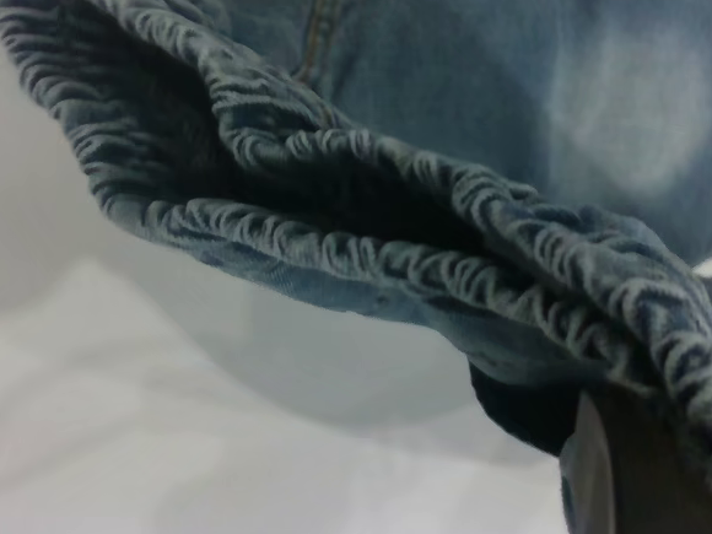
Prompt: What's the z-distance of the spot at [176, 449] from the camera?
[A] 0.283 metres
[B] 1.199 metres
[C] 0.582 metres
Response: [A] 0.283 metres

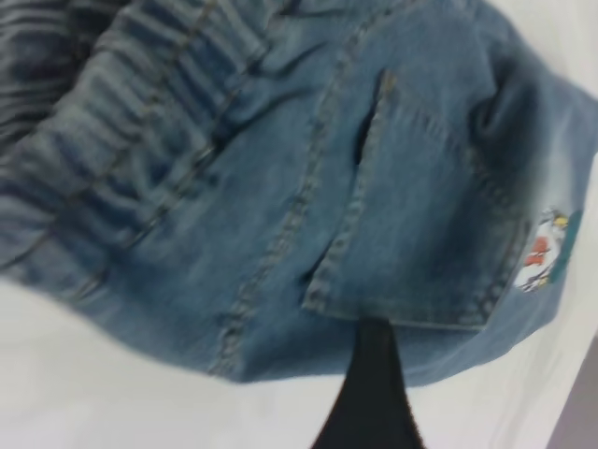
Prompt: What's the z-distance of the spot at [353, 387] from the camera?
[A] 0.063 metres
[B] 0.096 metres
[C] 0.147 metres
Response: [B] 0.096 metres

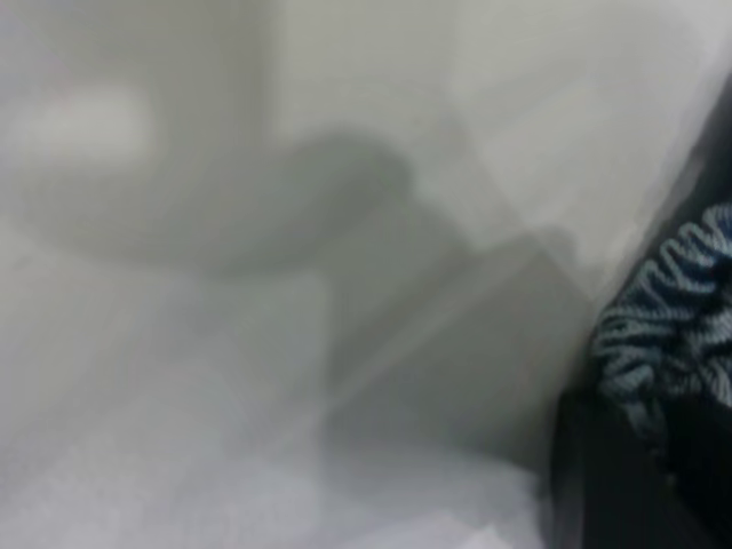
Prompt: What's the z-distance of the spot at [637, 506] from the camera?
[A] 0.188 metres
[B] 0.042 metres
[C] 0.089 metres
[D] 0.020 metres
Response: [C] 0.089 metres

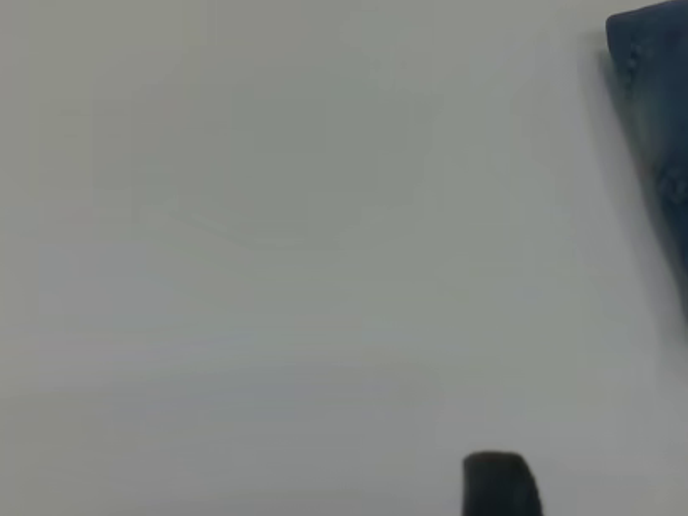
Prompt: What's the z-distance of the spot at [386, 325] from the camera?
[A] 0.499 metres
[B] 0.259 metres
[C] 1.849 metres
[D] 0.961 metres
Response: [A] 0.499 metres

